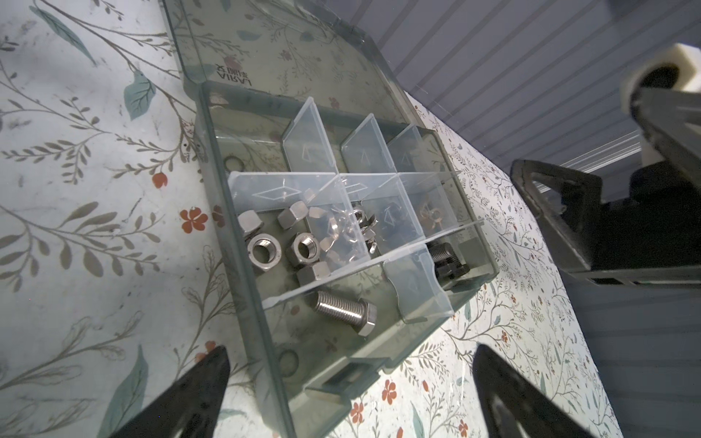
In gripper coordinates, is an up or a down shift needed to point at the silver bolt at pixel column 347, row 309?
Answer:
down
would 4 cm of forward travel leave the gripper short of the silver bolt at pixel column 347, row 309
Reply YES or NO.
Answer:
YES
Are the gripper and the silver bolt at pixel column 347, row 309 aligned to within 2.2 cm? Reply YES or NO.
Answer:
NO
